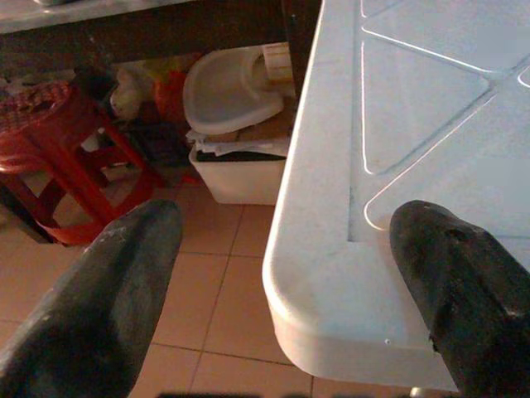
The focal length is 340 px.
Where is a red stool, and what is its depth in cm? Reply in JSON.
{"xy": [46, 122], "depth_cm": 80.8}
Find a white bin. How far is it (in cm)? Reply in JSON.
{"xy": [236, 182], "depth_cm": 92.7}
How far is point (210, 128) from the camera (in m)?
0.879
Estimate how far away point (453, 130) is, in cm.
14.3
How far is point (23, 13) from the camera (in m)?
0.488
